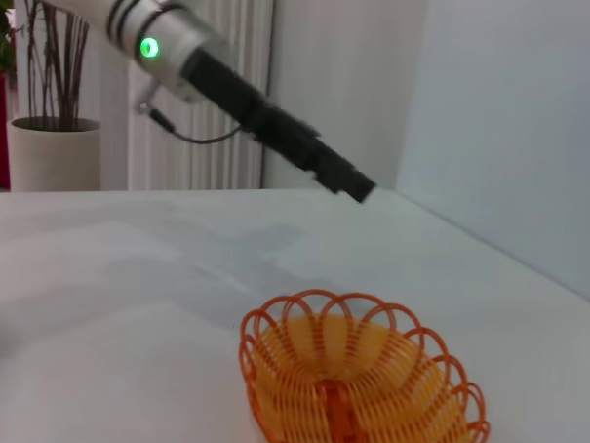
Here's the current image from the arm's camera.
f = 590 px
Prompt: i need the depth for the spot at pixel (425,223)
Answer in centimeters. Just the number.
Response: 76.6

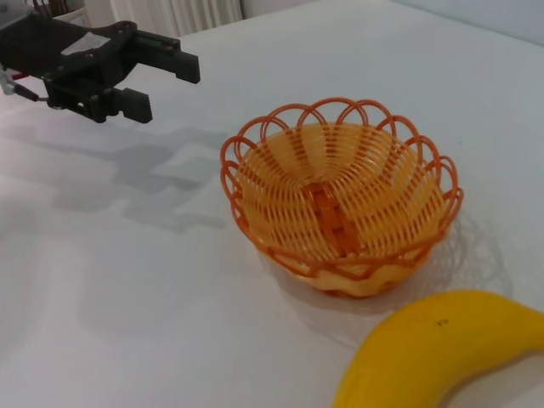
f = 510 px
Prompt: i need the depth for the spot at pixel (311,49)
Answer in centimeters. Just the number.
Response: 62.5

